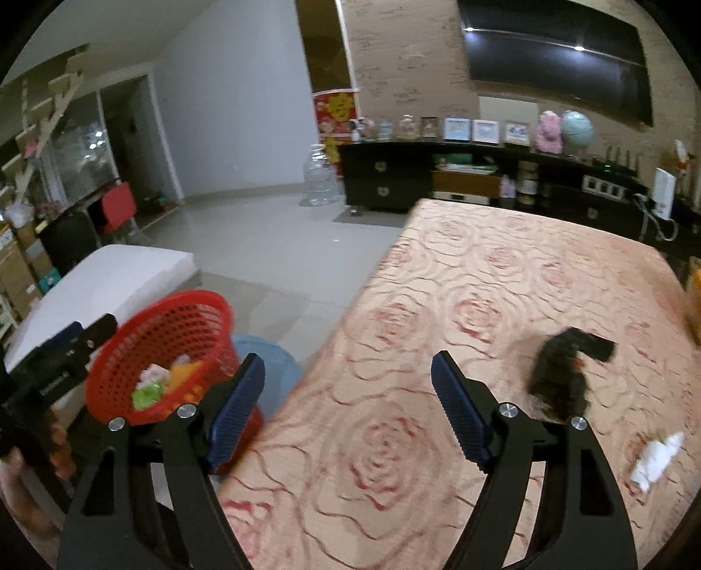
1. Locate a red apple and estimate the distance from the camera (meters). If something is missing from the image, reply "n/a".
n/a
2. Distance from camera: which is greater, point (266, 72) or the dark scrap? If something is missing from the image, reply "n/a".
Point (266, 72)
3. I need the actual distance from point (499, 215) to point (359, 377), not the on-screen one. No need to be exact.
0.5m
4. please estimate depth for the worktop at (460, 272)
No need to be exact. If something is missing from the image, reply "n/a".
0.4m
